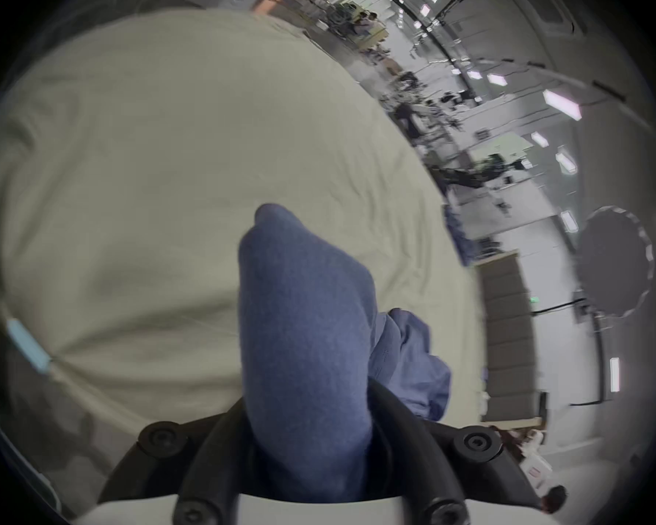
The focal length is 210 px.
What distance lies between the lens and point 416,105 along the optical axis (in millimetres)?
2930

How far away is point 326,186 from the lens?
0.937 ft

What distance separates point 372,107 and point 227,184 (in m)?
0.770

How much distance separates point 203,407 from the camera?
11.0cm

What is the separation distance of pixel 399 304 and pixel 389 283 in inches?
1.72

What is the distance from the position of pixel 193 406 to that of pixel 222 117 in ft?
0.954

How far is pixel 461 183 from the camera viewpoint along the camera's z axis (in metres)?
2.329

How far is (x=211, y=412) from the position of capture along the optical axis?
4.42 inches

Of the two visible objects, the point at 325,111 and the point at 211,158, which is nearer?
the point at 211,158

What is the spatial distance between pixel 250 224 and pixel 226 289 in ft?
0.218

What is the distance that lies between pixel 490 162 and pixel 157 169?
3231mm

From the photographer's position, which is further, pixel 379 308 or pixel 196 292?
pixel 379 308

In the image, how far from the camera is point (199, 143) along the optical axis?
16.3cm

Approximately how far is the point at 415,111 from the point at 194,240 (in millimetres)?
4373

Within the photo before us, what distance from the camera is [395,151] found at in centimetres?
62.9

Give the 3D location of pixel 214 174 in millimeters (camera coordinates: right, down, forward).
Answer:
(-108, -85, 169)

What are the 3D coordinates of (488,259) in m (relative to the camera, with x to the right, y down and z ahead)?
(1.242, -0.032, 1.305)

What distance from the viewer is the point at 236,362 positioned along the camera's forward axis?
14.0cm

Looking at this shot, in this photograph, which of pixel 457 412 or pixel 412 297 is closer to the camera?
pixel 412 297

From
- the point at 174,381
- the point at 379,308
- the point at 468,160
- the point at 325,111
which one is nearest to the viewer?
the point at 174,381

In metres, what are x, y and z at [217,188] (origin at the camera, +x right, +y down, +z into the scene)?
(-0.102, -0.069, 0.169)

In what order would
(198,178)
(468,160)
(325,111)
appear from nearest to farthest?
(198,178) → (325,111) → (468,160)

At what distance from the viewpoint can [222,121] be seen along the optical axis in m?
0.188
